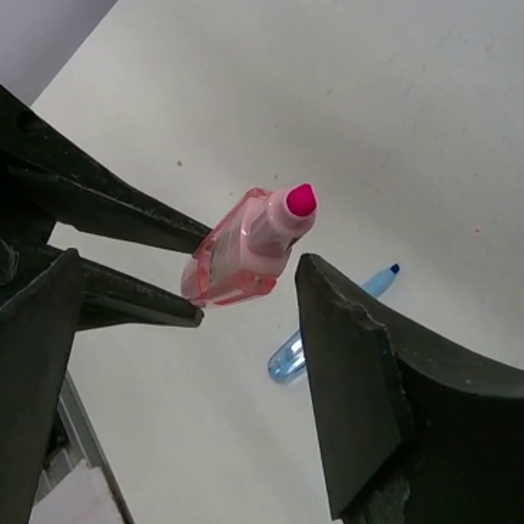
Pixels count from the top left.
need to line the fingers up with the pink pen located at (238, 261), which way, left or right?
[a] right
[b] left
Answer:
[a]
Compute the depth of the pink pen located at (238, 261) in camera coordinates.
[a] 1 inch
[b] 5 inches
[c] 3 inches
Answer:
[b]
